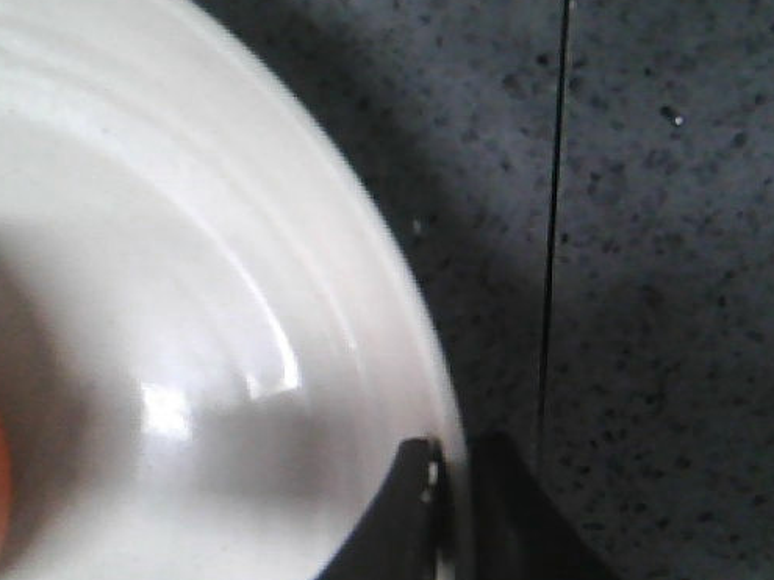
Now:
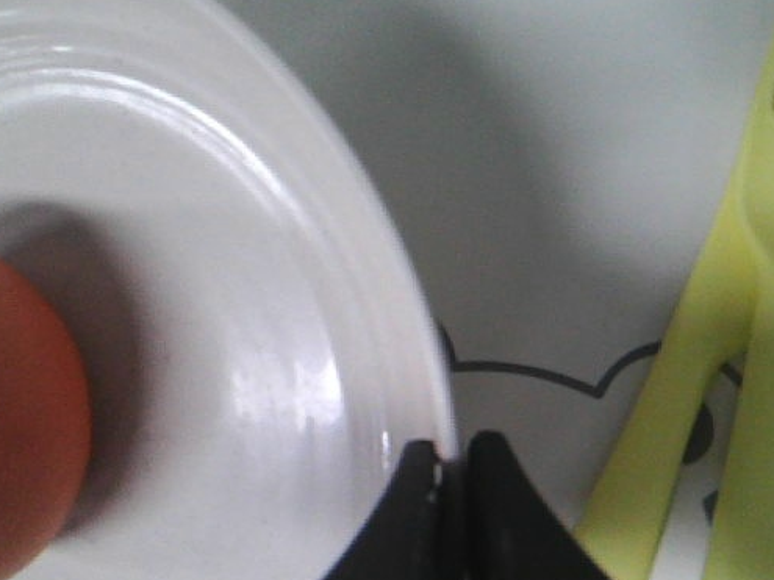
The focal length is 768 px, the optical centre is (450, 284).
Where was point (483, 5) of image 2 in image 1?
out of view
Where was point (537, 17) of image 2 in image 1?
out of view
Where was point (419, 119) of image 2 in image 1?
out of view
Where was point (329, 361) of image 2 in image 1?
moved
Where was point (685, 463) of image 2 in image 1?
out of view
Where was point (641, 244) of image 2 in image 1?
out of view
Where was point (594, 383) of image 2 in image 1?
out of view
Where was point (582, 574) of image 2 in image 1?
on the gripper
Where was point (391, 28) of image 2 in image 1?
out of view
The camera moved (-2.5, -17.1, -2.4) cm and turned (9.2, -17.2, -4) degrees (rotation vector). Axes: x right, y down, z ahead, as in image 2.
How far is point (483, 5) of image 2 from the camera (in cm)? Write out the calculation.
In image 1: out of view, so can't triangulate
Depth: about 19.2 cm
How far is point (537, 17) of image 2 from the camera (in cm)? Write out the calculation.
In image 1: out of view, so can't triangulate
Depth: about 18.7 cm
